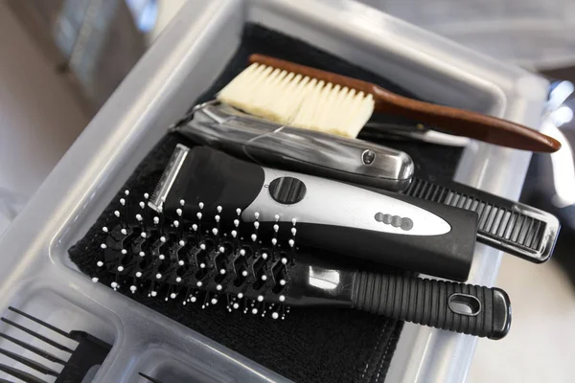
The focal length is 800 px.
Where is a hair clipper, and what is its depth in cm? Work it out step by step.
Position in the image: (318, 213)
Edge pixels: (163, 175), (473, 247)
Apparent span = √((473 − 163)² + (247 − 175)²) = 318 px
Physical span ≈ 16.3 cm
Depth = focal length × physical span / apparent span = 800 × 16.3 / 318 = 41.0 cm
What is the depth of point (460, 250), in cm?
40.0
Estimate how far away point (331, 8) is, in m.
0.51
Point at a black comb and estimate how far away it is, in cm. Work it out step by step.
Position in the image: (496, 218)
Edge pixels: (414, 180), (554, 245)
Apparent span = √((554 − 414)² + (245 − 180)²) = 154 px
Physical span ≈ 8.5 cm
Depth = focal length × physical span / apparent span = 800 × 8.5 / 154 = 44.2 cm
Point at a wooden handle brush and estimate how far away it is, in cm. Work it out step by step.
Position in the image: (358, 106)
Edge pixels: (229, 83), (560, 144)
Apparent span = √((560 − 229)² + (144 − 83)²) = 337 px
Physical span ≈ 19.8 cm
Depth = focal length × physical span / apparent span = 800 × 19.8 / 337 = 47.0 cm
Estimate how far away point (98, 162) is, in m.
0.45
